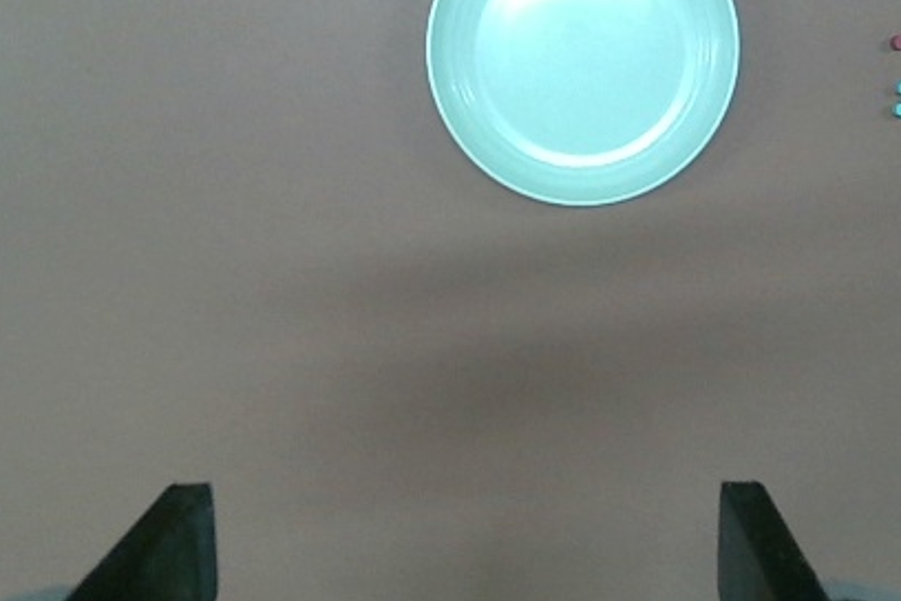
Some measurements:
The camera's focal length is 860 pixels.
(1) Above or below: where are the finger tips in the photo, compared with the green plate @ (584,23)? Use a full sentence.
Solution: In the photo, the finger tips are below the green plate @ (584,23).
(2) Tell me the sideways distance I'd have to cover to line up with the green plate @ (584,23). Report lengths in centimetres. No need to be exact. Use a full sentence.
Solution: The side offset from the fingertips to the green plate works out to 5 centimeters right.
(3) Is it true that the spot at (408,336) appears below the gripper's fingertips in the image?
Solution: No.
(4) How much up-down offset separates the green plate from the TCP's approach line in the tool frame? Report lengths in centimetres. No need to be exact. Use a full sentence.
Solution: In the gripper's frame, the green plate sits relative to its pointing line, up or down, at 13 centimeters up.
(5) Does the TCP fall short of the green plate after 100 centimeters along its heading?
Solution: No
